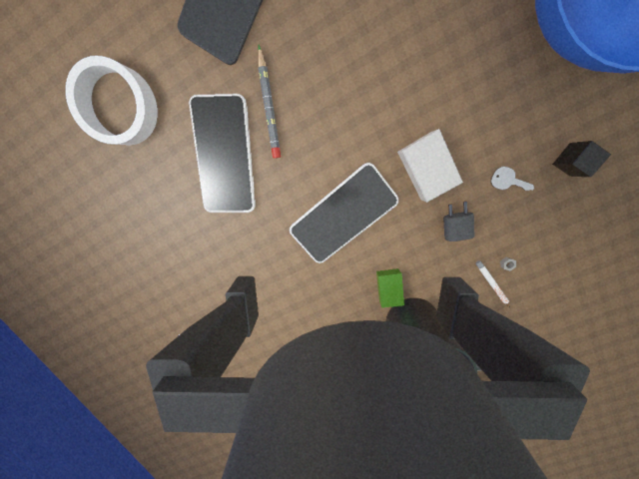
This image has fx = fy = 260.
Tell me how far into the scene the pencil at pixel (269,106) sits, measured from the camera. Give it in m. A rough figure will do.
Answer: Roughly 0.31 metres from the viewpoint.
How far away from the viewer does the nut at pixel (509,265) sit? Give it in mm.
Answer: I'd say 365 millimetres.
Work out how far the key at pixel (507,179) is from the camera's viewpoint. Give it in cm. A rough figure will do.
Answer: Somewhere near 33 centimetres.
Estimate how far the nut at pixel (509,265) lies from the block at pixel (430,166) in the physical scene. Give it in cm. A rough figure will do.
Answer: About 19 centimetres apart.
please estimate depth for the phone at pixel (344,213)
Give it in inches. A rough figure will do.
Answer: About 14 inches from the camera.
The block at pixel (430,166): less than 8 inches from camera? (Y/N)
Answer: N
